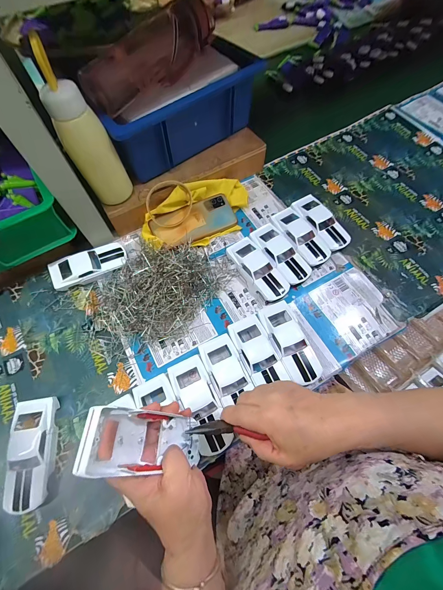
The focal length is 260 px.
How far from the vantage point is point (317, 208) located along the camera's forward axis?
0.521 m

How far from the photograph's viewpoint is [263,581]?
8.84 inches

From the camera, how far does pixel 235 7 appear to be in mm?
967

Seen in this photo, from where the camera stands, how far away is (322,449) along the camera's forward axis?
0.795 feet

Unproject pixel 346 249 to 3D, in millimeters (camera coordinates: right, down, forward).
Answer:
(239, -87, 493)

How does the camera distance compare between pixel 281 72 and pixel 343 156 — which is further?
pixel 281 72

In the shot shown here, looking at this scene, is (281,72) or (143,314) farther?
(281,72)

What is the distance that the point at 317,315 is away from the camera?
439 mm

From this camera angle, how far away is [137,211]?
498 millimetres

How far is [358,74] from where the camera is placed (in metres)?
0.762

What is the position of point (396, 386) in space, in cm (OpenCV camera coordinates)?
(42.1, 22.0, 61.7)

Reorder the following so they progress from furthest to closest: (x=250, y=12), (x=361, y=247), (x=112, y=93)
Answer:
(x=250, y=12), (x=361, y=247), (x=112, y=93)

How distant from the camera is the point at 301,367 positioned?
0.381m

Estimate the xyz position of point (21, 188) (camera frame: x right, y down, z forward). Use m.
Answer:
(-0.299, -0.159, 0.384)

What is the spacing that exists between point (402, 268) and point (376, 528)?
42.2cm

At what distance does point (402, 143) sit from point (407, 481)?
0.750 m

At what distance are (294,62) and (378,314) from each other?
820 millimetres

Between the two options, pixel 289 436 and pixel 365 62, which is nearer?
pixel 289 436

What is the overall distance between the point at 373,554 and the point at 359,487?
4.6 cm

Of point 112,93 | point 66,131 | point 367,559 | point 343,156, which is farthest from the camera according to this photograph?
point 343,156

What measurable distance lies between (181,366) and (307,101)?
815mm

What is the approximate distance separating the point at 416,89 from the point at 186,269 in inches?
46.55

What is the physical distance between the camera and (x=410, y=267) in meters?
0.476
